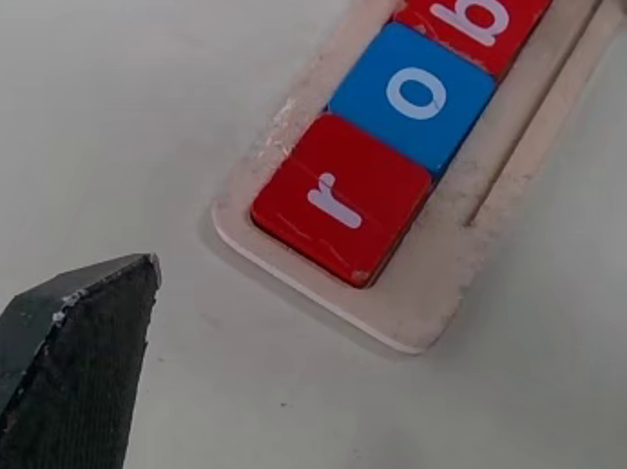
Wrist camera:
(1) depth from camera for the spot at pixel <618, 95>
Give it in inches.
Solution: 7.2
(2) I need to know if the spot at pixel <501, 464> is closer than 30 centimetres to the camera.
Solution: yes
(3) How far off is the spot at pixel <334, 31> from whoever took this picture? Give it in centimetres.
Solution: 18.7
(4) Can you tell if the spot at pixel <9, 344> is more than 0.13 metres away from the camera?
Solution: no
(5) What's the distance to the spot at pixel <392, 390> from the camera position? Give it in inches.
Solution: 6.2
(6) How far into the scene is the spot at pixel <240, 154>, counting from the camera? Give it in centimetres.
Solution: 17.5
